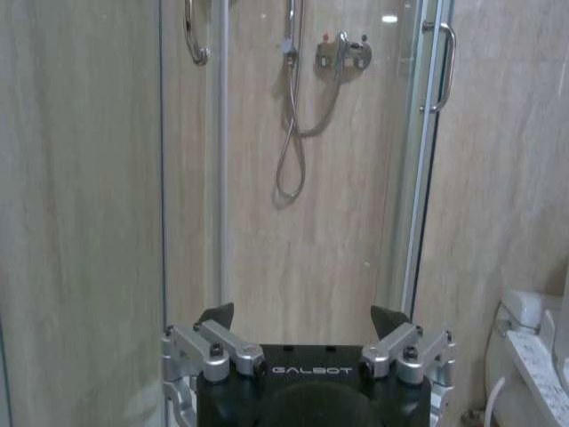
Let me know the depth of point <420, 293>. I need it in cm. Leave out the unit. 123.6
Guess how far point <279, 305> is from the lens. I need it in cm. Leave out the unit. 137.1
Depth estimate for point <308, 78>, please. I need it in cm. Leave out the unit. 122.6
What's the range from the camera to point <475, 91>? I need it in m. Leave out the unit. 1.120
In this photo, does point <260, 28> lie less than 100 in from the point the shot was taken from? yes
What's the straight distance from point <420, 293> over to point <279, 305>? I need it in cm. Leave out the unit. 62.3
